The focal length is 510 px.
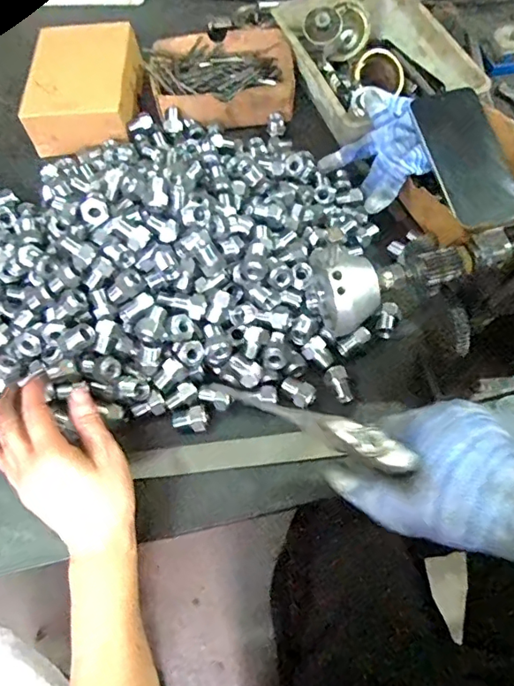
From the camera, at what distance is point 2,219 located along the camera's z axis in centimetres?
55.2

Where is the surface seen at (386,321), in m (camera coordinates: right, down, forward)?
(0.119, -0.020, 0.473)

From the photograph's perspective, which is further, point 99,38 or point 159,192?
point 99,38

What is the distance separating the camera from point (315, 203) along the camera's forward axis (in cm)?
55.4

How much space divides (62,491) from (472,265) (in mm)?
312

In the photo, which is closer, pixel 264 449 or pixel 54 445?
pixel 54 445

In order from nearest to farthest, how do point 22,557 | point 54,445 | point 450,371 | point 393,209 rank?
point 54,445, point 22,557, point 450,371, point 393,209

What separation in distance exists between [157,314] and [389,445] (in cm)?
23.0

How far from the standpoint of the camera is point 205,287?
0.46 m

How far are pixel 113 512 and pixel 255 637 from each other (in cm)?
69.9

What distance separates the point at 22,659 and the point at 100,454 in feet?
0.56

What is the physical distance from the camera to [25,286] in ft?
1.67

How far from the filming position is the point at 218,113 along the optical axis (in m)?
0.62

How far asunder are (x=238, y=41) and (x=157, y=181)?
33.3 cm

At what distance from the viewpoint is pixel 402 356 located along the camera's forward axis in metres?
0.47

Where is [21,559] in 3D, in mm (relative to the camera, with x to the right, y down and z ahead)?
(-187, 172, 409)

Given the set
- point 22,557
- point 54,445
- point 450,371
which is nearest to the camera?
point 54,445

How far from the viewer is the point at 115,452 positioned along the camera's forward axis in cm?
37.7

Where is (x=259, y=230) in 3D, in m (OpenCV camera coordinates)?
(0.002, -0.104, 0.477)

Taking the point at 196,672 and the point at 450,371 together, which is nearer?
the point at 450,371

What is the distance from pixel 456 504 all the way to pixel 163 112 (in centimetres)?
53.4

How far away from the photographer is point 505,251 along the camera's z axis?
318 mm

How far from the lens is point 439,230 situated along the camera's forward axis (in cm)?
51.8
